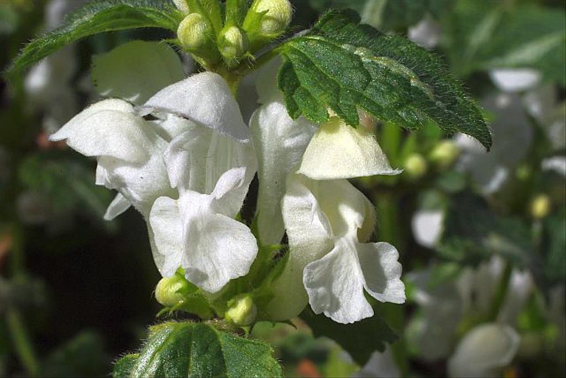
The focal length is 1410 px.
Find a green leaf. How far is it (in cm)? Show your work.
Pixel: (373, 79)
Edge pixels: (279, 52), (488, 128)
Span in pixels = √((488 − 279)² + (128 − 52)²) = 222 px
True span ≈ 2.1 cm
Distance = focal length × true span / span in pixels = 1410 × 2.1 / 222 = 13.3 cm
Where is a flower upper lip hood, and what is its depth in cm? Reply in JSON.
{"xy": [202, 104], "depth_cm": 12.9}
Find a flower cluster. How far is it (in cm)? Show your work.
Pixel: (217, 171)
Edge pixels: (93, 75), (404, 292)
Span in pixels = √((404 − 93)² + (292 − 75)²) = 379 px
True span ≈ 3.7 cm
Distance = focal length × true span / span in pixels = 1410 × 3.7 / 379 = 13.8 cm
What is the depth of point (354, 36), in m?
0.137
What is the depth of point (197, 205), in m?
0.130
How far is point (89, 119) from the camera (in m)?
0.138
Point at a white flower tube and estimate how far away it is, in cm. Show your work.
Pixel: (203, 184)
Edge pixels: (201, 74), (206, 291)
Span in pixels = √((206 − 201)² + (291 − 74)²) = 217 px
True span ≈ 2.0 cm
Distance = focal length × true span / span in pixels = 1410 × 2.0 / 217 = 13.0 cm
